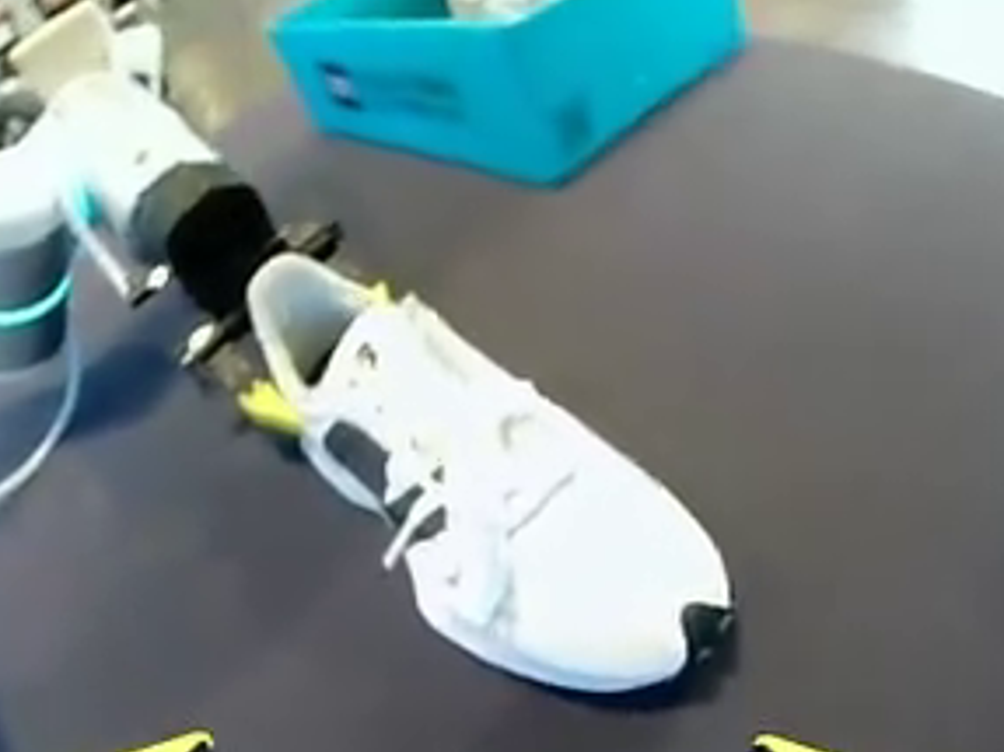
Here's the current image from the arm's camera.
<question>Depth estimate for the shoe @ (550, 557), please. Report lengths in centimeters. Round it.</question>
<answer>29</answer>
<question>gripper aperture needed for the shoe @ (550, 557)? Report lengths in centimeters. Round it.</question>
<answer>10</answer>
